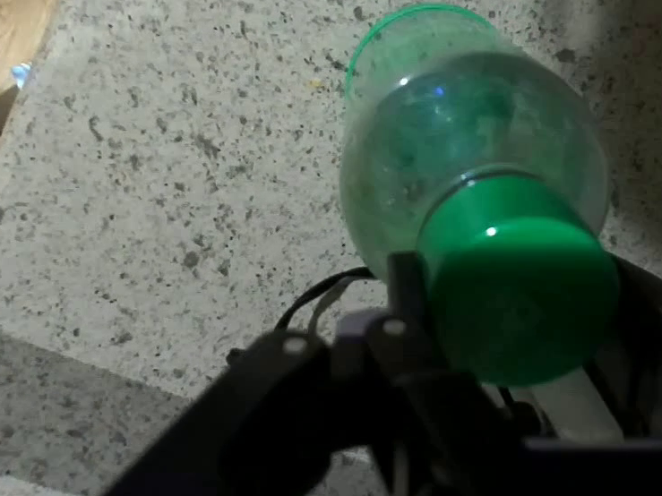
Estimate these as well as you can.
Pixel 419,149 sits 0.179m from the camera.
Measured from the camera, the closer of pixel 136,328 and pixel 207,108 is pixel 207,108.
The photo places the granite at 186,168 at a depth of 0.390m.
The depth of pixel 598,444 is 0.096m.
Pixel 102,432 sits 0.404m from the camera.
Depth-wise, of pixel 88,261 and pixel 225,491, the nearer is pixel 225,491.
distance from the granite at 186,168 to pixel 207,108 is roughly 0.038m
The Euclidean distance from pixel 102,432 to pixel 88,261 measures 0.102m.
